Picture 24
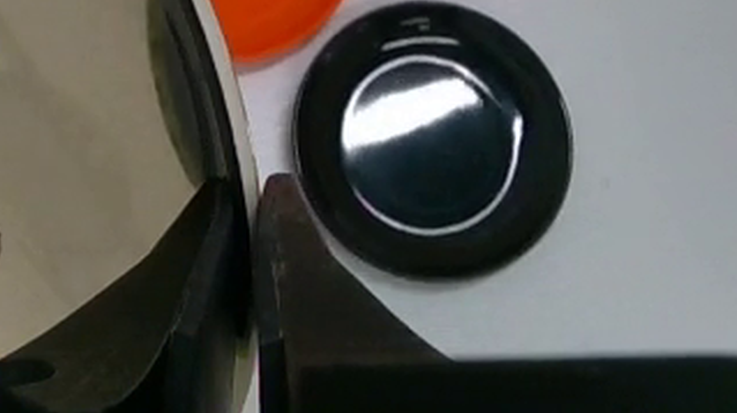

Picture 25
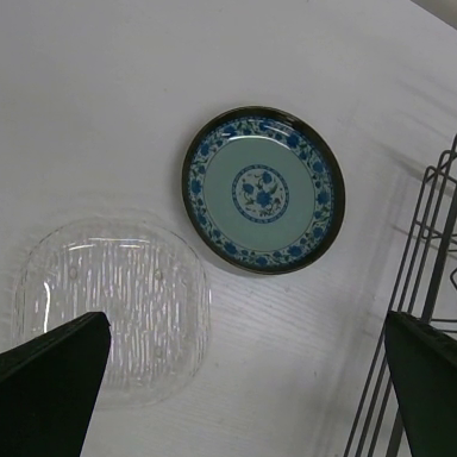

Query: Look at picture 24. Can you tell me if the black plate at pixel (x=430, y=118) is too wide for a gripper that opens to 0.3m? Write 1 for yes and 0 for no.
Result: 0
